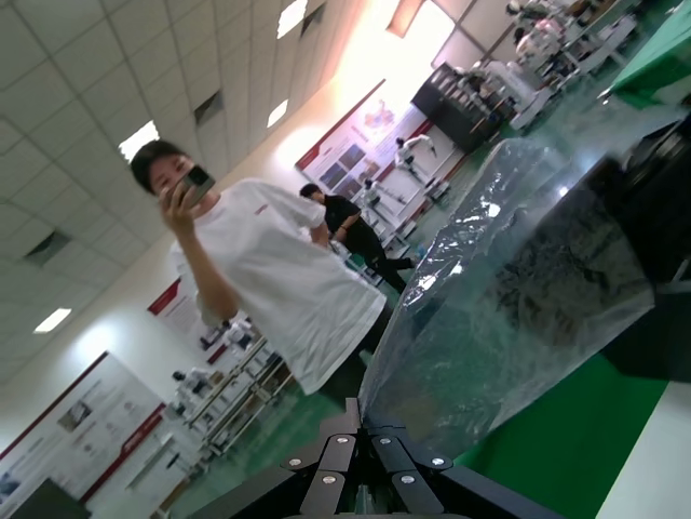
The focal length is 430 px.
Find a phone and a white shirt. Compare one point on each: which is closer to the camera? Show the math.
Phone: pixel (198, 177), depth ~ 114.8 cm
White shirt: pixel (313, 307), depth ~ 129.1 cm
Depths: 114.8 < 129.1
Answer: phone
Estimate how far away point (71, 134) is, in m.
4.285
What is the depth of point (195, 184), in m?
1.140
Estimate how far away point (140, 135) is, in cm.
528.8
